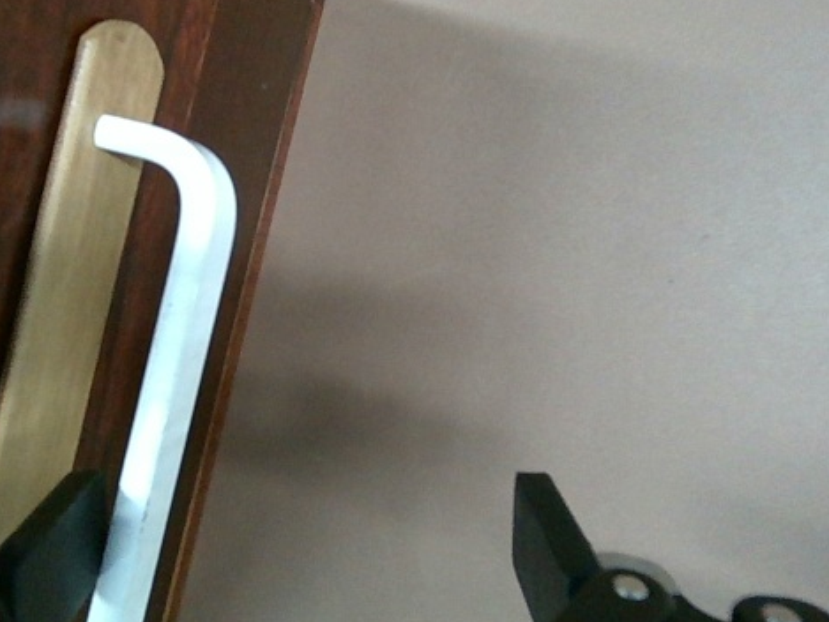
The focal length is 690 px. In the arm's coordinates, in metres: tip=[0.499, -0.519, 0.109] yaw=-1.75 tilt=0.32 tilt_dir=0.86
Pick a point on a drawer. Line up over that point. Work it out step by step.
Drawer: at (50, 174)
Spot straight below the gripper: (412, 421)
Error right in the image ≈ -0.038 m
Error up in the image ≈ 0.076 m
Image right, in the arm's axes = (cos(yaw), sin(yaw)) = (cos(-1.75), sin(-1.75)) = (-0.178, -0.984)
Image up, in the arm's axes = (-sin(yaw), cos(yaw)) = (0.984, -0.178)
Move = error right * image right + error up * image up = -0.038 * (-0.178, -0.984) + 0.076 * (0.984, -0.178) = (0.082, 0.024) m
Goal = tip + move = (0.499, -0.519) + (0.082, 0.024) = (0.581, -0.495) m
Distance to move = sqrt(0.082^2 + 0.024^2) = 0.085 m
Lined up already (within 0.02 m)? 0.085 >= 0.02, so no
